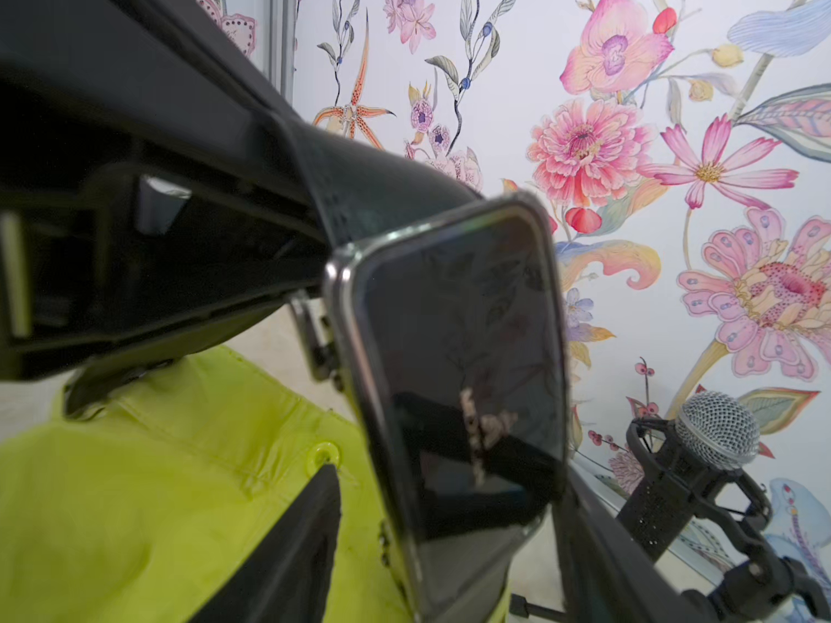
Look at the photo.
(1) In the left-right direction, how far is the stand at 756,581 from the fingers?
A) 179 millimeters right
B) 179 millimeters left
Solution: A) 179 millimeters right
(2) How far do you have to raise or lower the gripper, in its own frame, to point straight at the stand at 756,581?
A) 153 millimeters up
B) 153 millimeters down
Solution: B) 153 millimeters down
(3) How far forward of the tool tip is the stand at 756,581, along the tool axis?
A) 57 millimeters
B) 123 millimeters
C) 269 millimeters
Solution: A) 57 millimeters
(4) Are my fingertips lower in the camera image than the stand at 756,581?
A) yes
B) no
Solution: B) no
